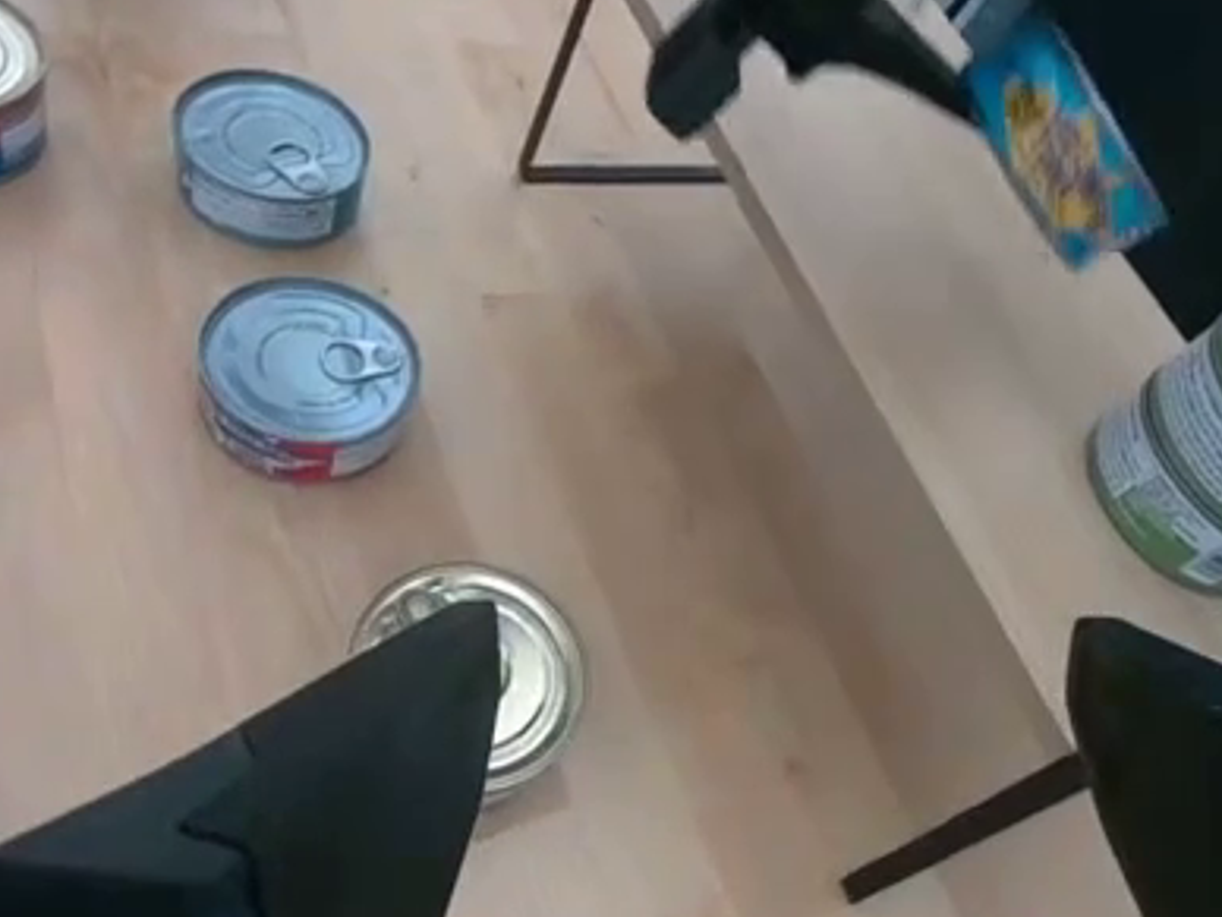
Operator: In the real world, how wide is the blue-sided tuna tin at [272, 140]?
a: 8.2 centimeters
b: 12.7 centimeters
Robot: a
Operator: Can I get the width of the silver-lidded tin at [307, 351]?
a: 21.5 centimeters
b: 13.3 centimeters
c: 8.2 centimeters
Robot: c
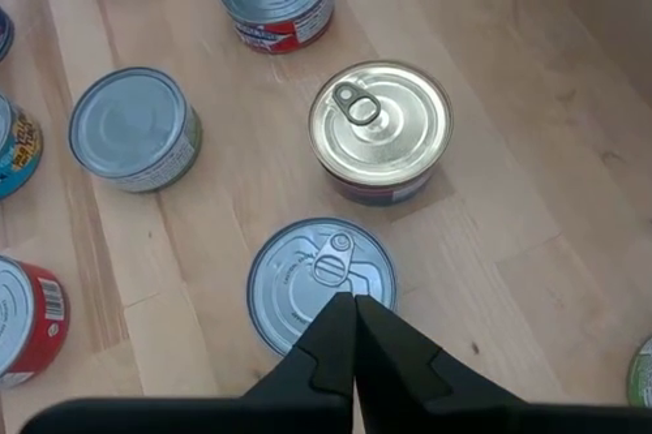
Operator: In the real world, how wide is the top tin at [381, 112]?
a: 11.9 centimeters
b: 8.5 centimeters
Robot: b
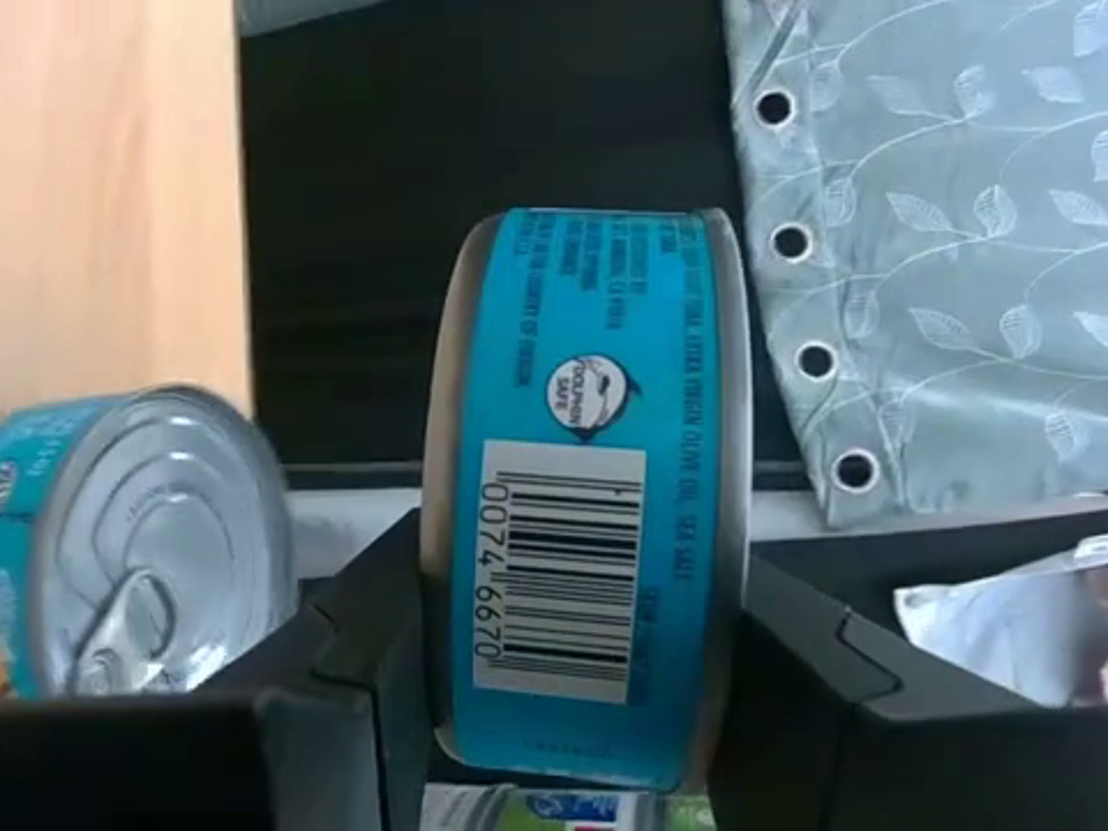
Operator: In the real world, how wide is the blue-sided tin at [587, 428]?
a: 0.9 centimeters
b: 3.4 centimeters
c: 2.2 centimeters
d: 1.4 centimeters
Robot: b
